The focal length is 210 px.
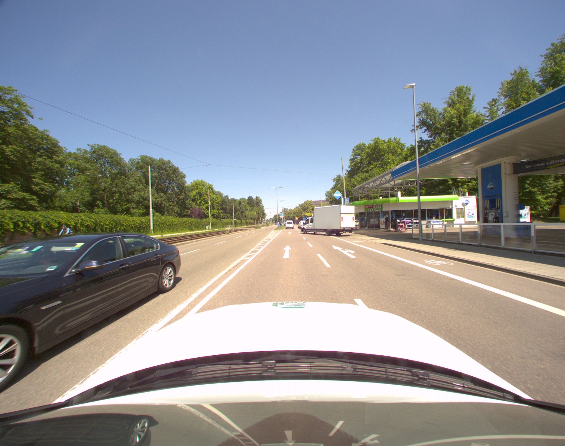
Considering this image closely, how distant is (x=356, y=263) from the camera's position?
778cm

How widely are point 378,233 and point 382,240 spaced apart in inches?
279

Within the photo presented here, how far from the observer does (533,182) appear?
2581 centimetres

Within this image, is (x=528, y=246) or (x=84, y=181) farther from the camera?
(x=84, y=181)

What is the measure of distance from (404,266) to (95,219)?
29406mm

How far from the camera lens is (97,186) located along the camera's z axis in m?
33.6

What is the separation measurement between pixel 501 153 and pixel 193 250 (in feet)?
59.7

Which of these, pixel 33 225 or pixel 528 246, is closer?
pixel 528 246

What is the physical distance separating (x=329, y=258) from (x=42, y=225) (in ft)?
79.7

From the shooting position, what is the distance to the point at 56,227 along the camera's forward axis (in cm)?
1917

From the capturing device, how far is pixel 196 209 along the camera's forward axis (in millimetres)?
52556

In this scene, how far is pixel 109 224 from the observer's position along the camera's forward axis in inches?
977

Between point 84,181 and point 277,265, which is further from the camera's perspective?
point 84,181

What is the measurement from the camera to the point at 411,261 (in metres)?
7.94

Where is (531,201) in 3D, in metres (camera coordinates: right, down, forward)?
(30.08, -2.41, 25.99)

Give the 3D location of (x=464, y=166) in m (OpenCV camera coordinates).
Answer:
(11.94, -3.63, 14.16)

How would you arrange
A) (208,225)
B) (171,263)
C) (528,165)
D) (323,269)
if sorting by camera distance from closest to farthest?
(171,263), (323,269), (528,165), (208,225)

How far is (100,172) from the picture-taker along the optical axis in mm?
35168

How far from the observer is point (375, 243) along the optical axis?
14.9m

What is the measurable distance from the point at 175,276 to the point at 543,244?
15.6 metres

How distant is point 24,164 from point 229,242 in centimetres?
2058

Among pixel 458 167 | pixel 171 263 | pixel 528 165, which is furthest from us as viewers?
pixel 458 167

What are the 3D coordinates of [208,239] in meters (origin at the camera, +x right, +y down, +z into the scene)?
(-8.29, 1.89, 22.41)
